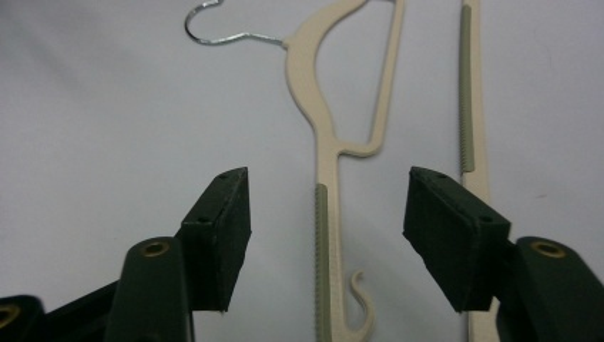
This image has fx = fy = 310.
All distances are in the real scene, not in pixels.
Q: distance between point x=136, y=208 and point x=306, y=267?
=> 89 millimeters
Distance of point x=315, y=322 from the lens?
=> 129 millimeters
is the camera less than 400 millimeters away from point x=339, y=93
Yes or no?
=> yes
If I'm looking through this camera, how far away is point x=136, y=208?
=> 153 millimeters
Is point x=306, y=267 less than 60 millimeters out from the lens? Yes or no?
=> no
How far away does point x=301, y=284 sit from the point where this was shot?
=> 137 millimeters
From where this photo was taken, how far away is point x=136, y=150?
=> 169 millimeters
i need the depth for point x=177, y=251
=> 64 millimeters
